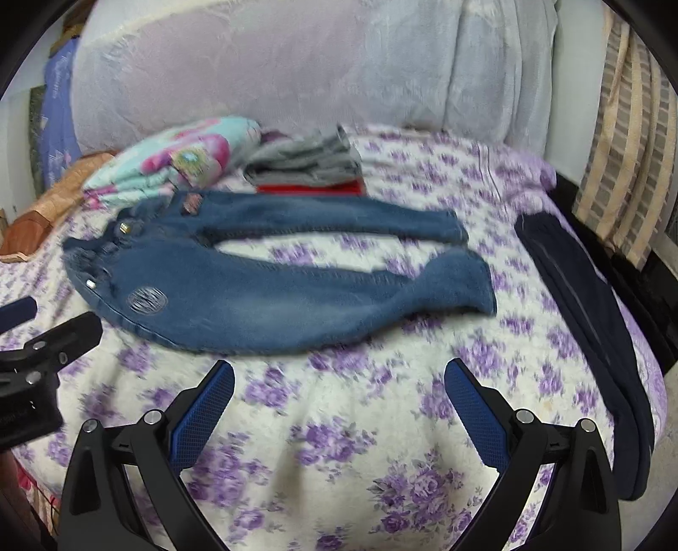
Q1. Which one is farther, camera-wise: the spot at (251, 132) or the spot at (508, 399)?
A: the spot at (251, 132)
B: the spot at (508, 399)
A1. A

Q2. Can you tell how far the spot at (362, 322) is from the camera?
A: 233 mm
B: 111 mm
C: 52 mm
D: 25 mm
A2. A

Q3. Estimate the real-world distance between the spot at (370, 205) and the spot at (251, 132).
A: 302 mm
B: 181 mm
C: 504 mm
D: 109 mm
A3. C

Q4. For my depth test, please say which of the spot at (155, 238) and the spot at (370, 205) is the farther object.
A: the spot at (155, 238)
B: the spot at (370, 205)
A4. B

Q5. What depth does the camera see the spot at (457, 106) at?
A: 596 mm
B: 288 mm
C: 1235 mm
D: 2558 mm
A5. A

